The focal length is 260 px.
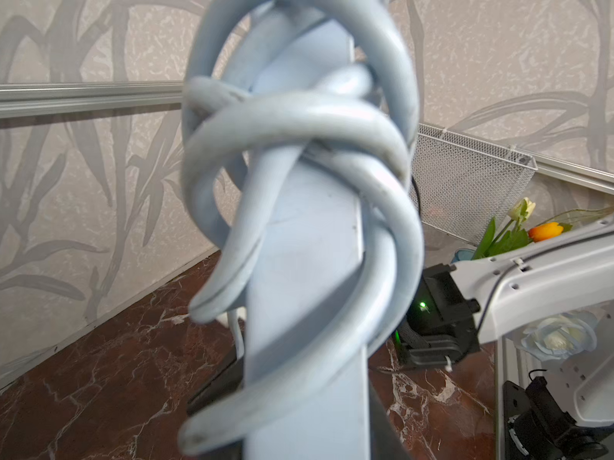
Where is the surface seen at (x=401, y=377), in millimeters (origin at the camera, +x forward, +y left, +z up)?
(518, -189, -277)

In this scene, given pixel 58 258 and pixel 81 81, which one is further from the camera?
pixel 58 258

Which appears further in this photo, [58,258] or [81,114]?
[58,258]

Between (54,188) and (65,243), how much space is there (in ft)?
0.306

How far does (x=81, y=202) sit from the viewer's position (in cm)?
44.0

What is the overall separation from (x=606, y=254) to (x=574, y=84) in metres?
0.446

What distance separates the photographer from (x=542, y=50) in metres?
0.479

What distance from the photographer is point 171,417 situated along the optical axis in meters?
0.410

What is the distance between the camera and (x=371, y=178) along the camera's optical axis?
61 millimetres

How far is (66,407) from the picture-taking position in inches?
15.75

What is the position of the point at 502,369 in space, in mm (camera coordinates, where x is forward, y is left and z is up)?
(564, -428, -286)

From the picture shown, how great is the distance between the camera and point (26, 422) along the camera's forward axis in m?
0.379

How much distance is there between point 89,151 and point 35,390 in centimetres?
36.8

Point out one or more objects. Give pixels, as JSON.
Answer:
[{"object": "coils", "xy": [270, 184]}]

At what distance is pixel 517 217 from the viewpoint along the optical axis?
494mm

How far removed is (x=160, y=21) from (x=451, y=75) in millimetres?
583

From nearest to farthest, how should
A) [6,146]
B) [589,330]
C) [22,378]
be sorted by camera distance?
1. [589,330]
2. [6,146]
3. [22,378]

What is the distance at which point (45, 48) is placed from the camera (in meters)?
0.337
